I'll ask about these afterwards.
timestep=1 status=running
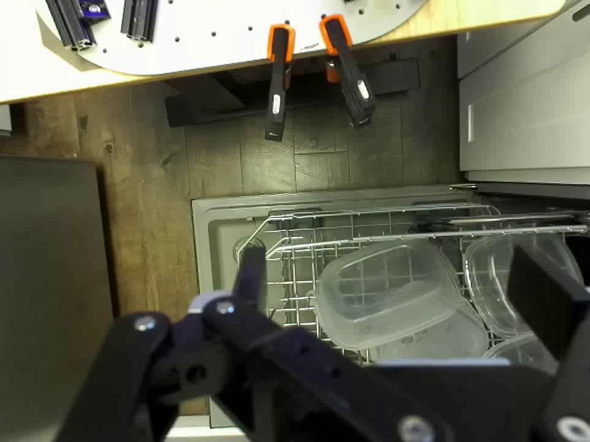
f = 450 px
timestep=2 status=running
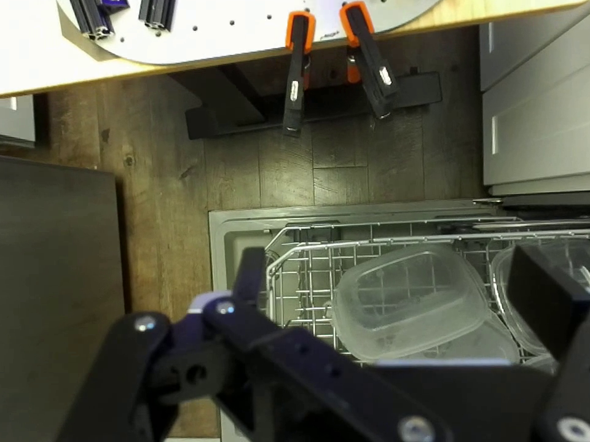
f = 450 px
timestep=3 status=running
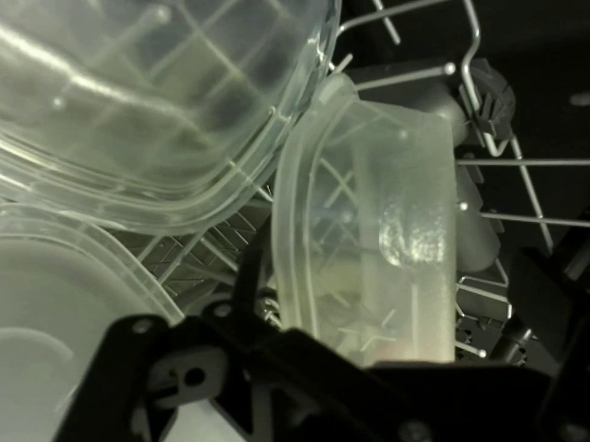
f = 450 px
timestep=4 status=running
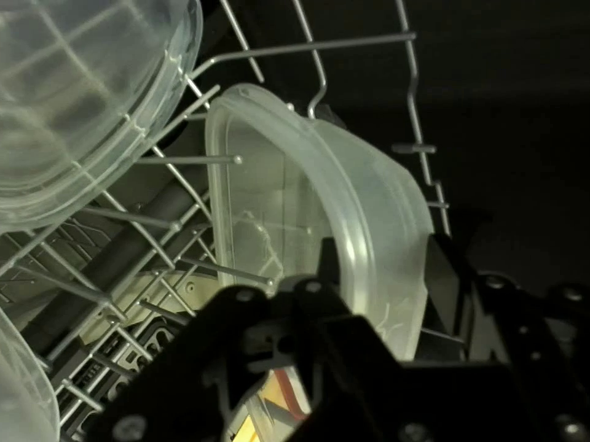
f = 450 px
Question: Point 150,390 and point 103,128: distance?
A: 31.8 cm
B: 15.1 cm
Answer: B

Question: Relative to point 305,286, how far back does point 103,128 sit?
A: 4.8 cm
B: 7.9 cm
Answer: B

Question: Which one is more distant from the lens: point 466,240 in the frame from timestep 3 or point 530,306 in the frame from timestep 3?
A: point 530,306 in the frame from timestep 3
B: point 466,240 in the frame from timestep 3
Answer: B

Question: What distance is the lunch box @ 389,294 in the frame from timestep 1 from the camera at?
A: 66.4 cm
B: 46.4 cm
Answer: A

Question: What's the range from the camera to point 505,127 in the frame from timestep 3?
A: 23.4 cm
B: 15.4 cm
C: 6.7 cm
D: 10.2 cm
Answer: A

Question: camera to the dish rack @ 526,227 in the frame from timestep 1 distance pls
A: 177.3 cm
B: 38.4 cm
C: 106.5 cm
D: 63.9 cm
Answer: D

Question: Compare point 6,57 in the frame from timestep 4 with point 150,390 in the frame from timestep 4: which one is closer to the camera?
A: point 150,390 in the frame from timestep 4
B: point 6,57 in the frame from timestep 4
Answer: A

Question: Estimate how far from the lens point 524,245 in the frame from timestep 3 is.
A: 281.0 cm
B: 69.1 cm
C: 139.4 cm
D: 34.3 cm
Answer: D

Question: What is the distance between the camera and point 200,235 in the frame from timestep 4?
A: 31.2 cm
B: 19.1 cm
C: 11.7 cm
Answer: A

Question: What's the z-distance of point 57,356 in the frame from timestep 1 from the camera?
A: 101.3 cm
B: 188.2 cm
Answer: A

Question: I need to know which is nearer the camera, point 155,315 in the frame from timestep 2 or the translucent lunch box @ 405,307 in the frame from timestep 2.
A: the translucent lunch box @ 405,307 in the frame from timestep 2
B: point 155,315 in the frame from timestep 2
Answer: B

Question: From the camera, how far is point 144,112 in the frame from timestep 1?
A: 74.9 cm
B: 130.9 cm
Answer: B

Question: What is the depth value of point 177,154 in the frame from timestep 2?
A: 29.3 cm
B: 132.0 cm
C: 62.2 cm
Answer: B

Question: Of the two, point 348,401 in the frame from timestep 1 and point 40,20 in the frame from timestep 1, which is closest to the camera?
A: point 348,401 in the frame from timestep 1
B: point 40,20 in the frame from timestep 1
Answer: A

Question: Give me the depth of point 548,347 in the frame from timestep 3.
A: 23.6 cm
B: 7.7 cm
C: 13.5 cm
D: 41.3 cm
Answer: C

